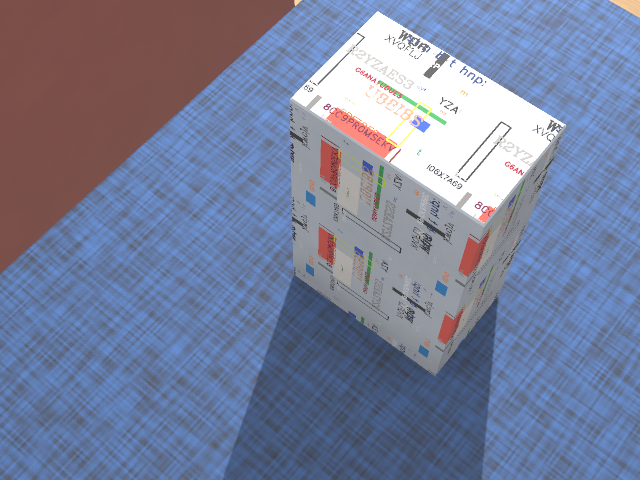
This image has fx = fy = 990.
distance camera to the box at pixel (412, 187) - 0.392 m
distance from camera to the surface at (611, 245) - 0.559 m
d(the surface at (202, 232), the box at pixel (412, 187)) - 0.198 m
